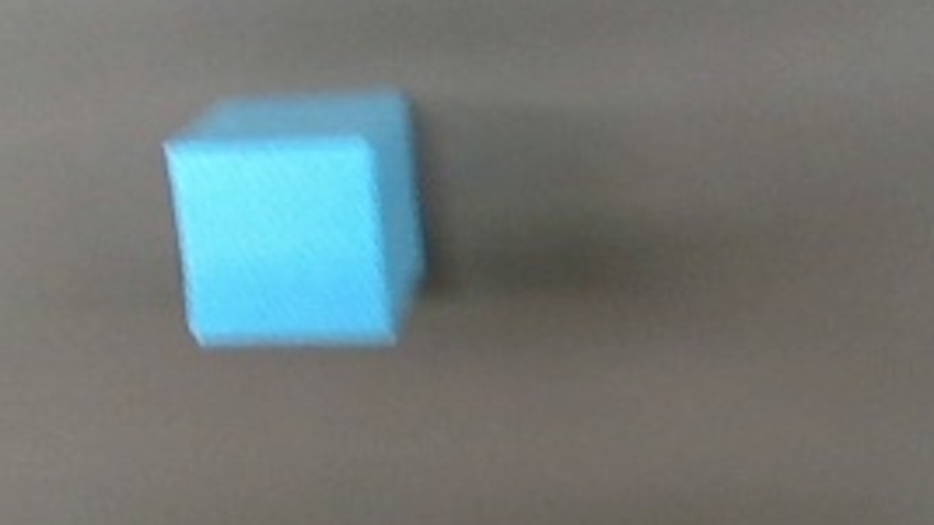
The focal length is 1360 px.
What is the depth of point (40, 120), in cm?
45.5
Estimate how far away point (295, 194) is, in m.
0.392
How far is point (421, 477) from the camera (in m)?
0.474
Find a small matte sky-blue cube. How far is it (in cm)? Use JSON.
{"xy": [292, 187], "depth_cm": 39.2}
